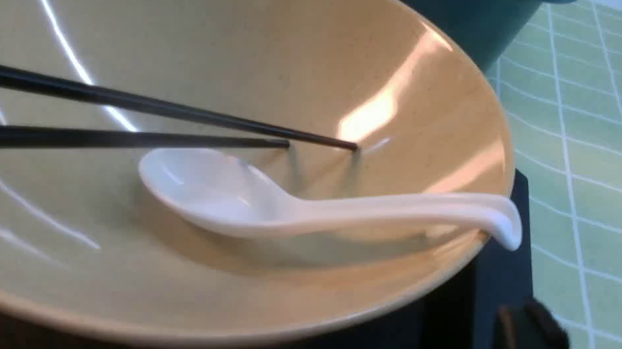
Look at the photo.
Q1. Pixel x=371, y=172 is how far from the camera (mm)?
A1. 245 millimeters

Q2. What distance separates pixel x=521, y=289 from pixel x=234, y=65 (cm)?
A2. 16.1 centimeters

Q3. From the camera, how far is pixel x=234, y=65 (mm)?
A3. 283 millimeters

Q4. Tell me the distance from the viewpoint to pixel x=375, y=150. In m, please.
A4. 0.251 meters

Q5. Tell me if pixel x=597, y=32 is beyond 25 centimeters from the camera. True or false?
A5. True

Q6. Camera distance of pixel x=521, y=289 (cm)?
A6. 22.6 centimeters

